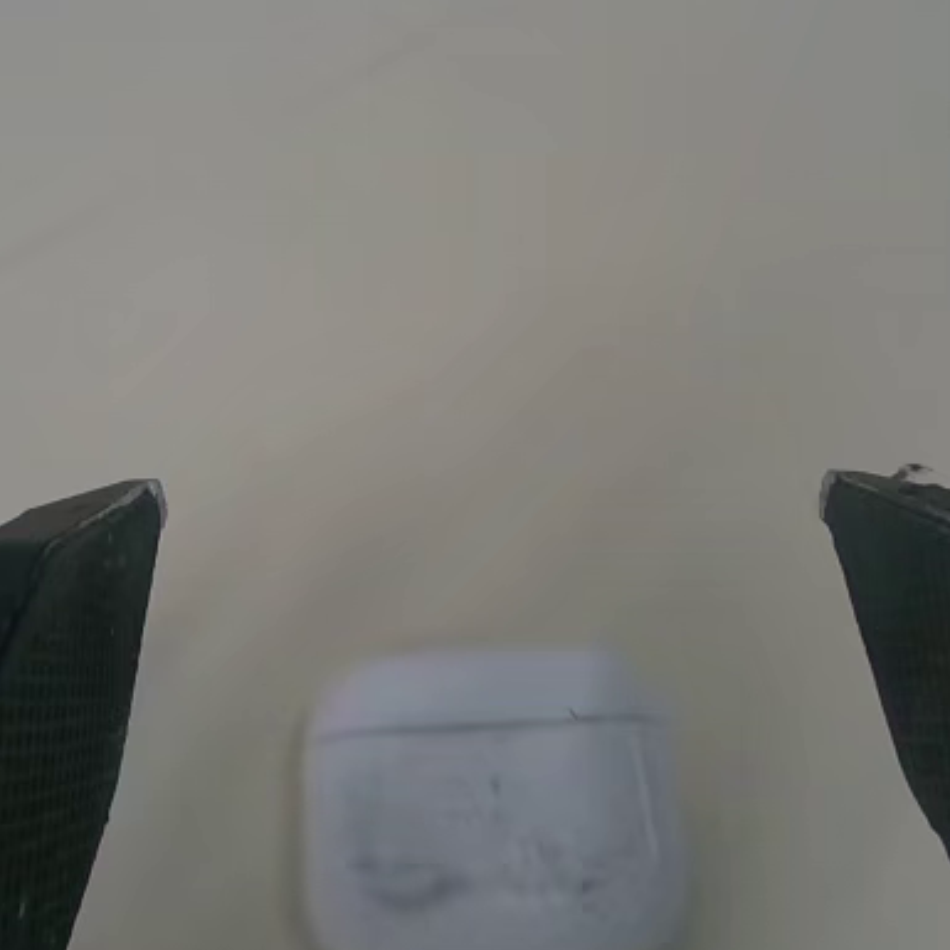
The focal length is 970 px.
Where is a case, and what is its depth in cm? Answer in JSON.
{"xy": [487, 842], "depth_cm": 13.4}
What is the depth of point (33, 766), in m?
0.07
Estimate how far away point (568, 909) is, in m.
0.13
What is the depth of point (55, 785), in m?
0.07
